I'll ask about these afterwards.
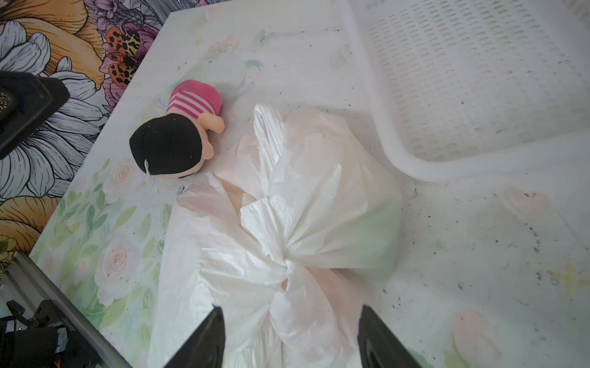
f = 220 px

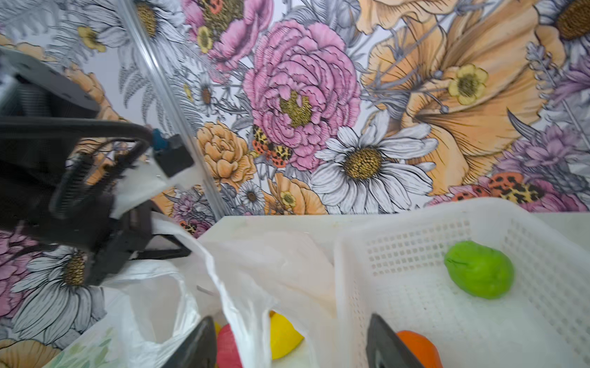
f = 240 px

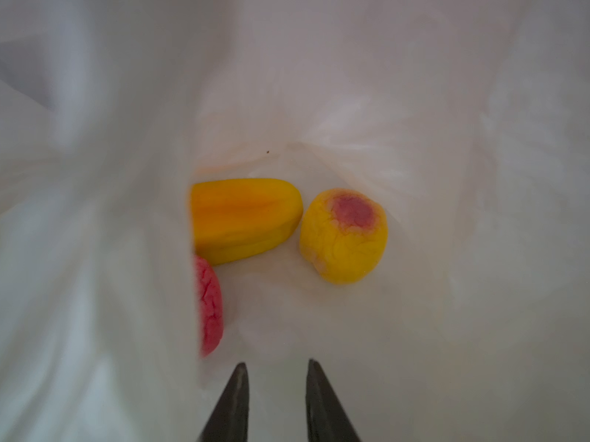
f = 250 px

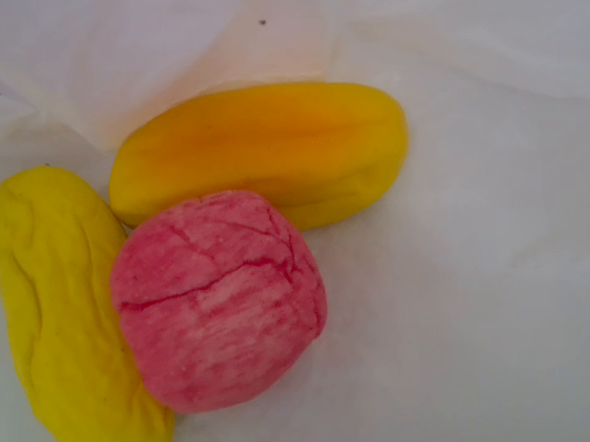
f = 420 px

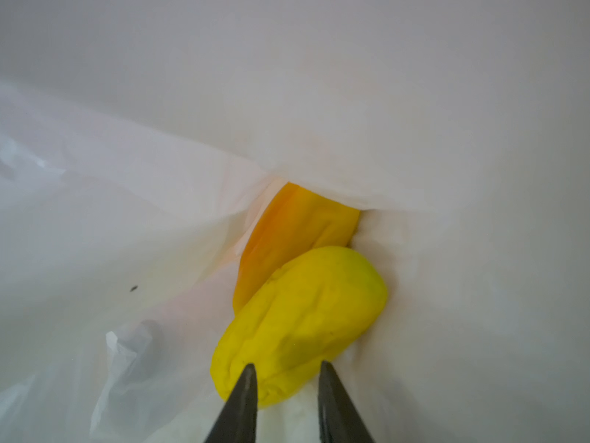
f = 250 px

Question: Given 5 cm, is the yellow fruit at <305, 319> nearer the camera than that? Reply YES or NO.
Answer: NO.

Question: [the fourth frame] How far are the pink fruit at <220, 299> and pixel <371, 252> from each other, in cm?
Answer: 7.7 cm.

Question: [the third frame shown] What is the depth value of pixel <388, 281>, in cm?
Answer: 20.6 cm.

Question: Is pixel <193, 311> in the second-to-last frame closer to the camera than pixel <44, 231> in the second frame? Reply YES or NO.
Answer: YES.

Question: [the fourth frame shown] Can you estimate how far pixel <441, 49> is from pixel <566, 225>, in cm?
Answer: 10.5 cm.

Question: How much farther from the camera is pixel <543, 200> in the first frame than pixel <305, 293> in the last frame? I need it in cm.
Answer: 9.8 cm.

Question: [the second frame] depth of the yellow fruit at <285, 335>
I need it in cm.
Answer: 35.4 cm.

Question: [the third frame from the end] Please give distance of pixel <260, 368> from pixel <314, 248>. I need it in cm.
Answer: 8.5 cm.

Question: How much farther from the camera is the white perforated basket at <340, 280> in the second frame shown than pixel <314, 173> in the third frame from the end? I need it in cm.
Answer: 7.1 cm.

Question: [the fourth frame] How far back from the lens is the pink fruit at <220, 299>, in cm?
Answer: 12.6 cm.

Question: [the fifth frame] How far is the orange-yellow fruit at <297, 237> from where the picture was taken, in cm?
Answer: 13.9 cm.

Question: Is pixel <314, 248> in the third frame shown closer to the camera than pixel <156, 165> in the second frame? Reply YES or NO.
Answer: YES.

